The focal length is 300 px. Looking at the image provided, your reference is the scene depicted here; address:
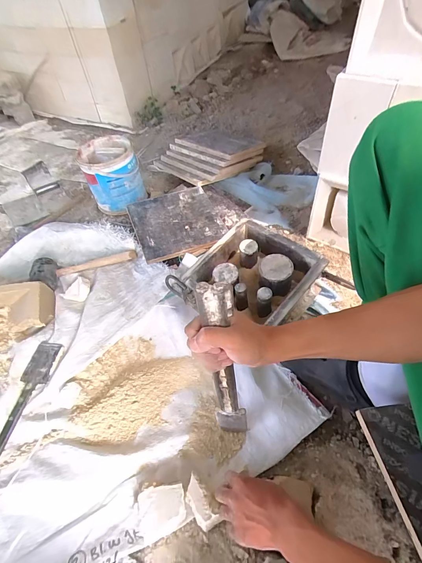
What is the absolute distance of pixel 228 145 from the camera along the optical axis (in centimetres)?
106.5

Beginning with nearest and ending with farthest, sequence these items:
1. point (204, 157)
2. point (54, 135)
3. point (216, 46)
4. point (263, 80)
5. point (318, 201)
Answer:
point (318, 201) < point (204, 157) < point (54, 135) < point (263, 80) < point (216, 46)

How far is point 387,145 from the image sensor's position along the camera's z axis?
34.7 cm

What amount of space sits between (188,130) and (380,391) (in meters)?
1.297

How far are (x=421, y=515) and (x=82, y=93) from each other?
1656mm

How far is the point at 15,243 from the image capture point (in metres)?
0.878

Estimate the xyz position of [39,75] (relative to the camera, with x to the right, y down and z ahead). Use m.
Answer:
(-0.729, -0.875, 1.268)

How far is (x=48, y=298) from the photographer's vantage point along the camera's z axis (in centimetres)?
74.8

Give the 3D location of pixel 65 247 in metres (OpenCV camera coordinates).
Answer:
(-0.440, -0.102, 0.901)

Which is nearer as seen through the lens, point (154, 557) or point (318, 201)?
point (154, 557)

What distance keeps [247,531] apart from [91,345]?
1.562 feet

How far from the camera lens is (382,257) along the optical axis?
39.4 centimetres

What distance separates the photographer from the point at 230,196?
974mm

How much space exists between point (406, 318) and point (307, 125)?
1.232 meters

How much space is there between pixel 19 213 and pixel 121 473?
88.8 centimetres

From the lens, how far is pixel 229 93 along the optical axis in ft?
5.110

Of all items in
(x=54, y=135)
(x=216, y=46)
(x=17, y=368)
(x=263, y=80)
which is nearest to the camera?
(x=17, y=368)

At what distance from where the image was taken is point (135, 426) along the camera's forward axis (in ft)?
1.946

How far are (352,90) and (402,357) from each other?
1.612 feet

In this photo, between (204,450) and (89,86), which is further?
(89,86)

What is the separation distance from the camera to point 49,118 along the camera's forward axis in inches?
56.66

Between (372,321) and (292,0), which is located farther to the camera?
(292,0)

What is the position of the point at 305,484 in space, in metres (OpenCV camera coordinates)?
(0.163, 0.349, 0.512)
